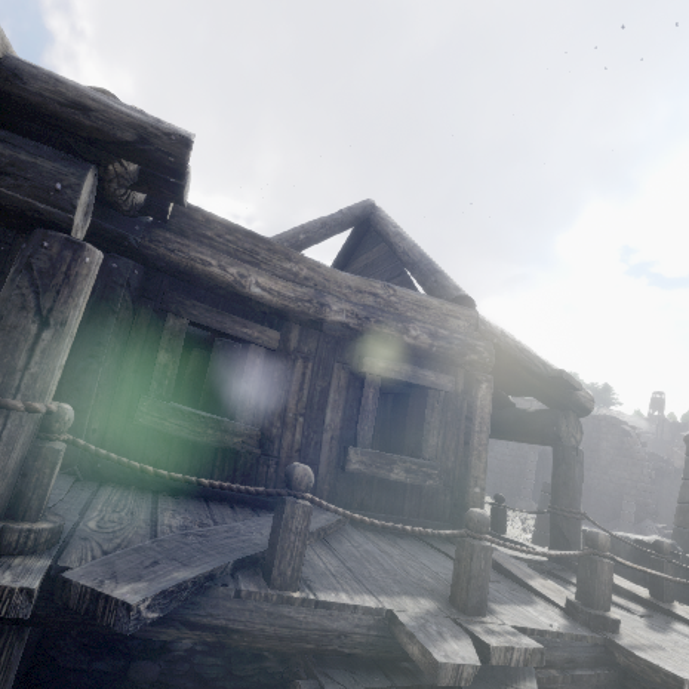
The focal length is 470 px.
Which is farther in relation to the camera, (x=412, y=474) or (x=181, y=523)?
(x=412, y=474)

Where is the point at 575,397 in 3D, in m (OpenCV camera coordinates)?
(3.47, 0.83, 7.27)

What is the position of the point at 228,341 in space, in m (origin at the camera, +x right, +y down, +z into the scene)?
(-2.28, -0.04, 9.20)

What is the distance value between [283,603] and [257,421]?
2.64m

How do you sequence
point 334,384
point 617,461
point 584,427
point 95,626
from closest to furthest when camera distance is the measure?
point 95,626, point 334,384, point 617,461, point 584,427

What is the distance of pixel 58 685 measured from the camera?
4.17m

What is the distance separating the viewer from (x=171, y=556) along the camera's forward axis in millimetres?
2785

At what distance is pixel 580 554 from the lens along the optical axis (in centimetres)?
418

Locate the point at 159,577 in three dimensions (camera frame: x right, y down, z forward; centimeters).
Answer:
(-101, 127, 249)

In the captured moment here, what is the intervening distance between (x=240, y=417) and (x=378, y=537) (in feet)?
6.75

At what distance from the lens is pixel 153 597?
7.48 feet

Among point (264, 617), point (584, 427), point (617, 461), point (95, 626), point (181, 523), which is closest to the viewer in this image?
point (95, 626)

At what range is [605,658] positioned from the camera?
12.6ft

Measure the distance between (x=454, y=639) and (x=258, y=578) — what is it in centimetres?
131

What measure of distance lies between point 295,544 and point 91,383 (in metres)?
2.79

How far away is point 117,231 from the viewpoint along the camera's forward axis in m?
4.86

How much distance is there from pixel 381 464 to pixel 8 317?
420cm

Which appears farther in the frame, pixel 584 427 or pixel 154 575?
pixel 584 427

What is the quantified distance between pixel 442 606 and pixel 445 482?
2746mm

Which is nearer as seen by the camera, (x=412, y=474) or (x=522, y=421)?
(x=412, y=474)

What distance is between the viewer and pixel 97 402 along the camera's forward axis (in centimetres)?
454

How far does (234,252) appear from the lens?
17.8 feet

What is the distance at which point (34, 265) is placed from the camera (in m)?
2.68
